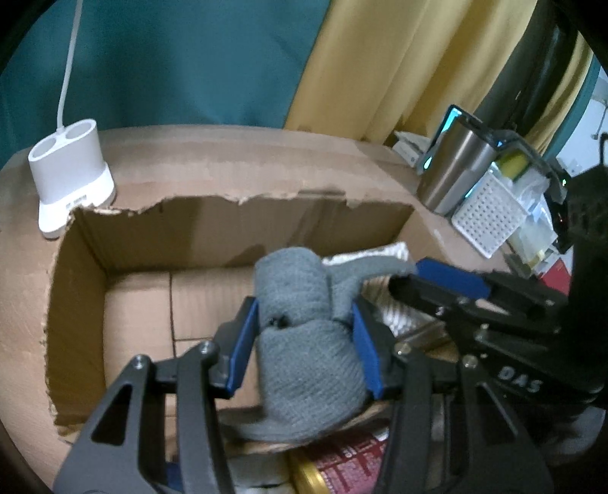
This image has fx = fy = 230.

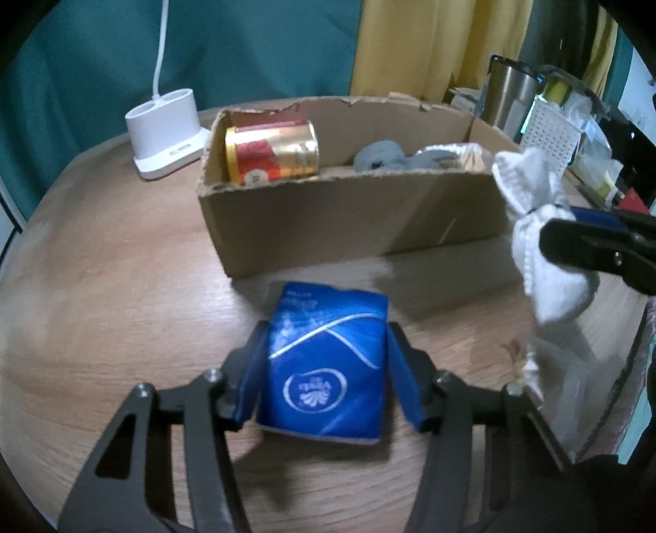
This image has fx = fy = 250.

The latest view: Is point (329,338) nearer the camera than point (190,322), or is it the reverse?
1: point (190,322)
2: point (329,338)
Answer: 2
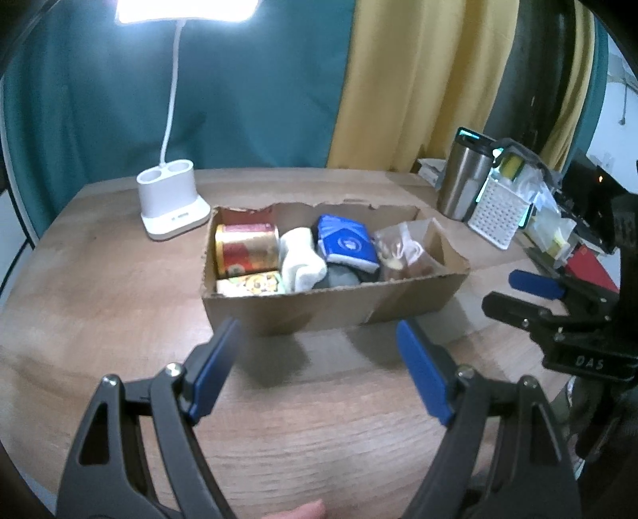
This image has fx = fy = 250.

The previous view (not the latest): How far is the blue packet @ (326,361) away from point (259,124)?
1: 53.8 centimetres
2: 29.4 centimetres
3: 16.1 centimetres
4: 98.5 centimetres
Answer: 3
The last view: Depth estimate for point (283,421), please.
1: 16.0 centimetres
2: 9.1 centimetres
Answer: 1
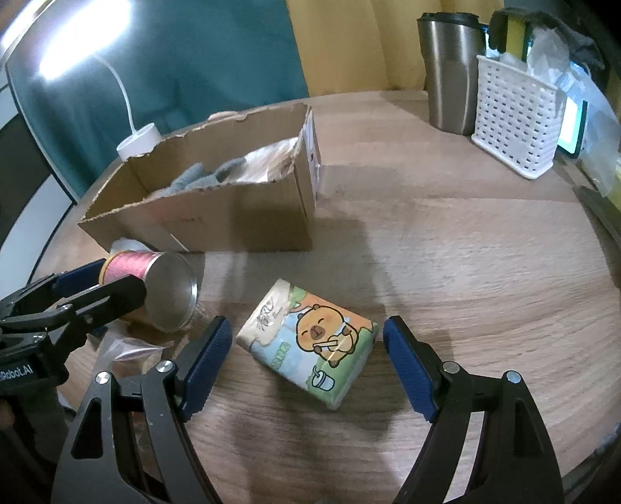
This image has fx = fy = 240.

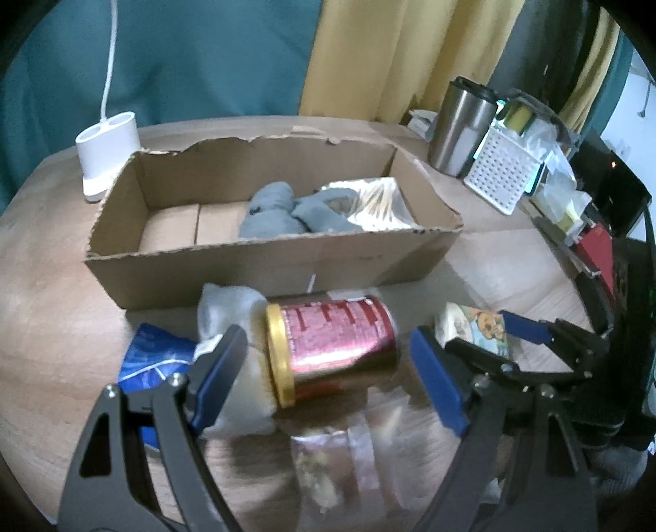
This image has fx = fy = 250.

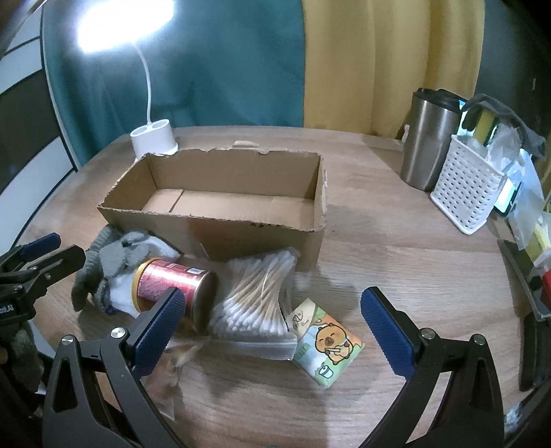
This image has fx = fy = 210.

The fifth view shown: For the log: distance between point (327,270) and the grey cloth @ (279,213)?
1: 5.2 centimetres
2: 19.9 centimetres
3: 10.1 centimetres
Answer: 1
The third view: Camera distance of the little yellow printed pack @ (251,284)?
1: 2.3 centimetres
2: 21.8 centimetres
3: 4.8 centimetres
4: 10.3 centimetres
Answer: 2
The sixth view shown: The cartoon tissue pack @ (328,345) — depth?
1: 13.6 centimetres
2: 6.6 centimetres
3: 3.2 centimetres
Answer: 1
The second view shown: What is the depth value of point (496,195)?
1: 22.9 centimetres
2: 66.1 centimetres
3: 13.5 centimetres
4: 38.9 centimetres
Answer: 3
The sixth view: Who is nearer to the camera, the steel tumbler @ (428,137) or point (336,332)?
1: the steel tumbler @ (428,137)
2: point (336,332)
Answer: 2
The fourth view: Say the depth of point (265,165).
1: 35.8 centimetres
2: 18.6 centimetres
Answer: 2
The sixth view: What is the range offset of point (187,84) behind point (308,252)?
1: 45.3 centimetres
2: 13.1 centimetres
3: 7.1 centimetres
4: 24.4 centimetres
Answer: 4
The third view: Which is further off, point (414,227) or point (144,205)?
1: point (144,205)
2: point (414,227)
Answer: 1
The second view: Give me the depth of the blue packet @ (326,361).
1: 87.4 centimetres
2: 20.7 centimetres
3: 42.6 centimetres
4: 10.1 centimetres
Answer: 4
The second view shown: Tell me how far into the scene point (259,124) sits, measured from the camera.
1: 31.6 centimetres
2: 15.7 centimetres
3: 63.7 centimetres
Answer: 2
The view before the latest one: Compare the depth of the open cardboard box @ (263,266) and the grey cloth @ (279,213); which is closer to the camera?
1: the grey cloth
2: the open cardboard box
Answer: 2
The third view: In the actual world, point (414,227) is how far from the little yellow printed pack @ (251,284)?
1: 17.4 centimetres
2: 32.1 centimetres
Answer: 1
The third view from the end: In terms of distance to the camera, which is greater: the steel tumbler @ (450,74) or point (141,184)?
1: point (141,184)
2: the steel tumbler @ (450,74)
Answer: 1
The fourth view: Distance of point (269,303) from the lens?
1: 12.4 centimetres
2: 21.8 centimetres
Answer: 1
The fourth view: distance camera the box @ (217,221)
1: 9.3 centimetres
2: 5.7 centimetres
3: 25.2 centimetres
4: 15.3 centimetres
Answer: 4
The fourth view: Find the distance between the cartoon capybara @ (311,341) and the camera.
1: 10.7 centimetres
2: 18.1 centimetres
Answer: 1
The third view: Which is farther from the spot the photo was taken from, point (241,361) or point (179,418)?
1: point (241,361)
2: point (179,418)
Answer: 1
